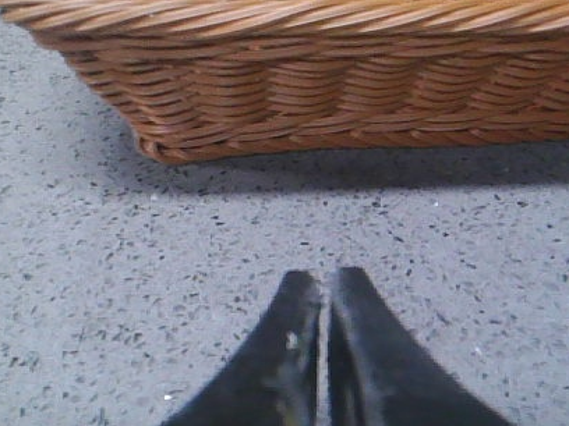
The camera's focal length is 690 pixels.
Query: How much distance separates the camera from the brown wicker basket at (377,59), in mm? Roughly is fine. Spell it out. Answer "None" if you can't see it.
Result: one hundred eighty-three millimetres
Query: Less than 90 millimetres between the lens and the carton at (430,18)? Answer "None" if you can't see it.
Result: None
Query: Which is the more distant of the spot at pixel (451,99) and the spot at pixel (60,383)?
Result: the spot at pixel (451,99)
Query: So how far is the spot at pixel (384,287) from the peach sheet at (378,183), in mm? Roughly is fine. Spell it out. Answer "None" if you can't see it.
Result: None
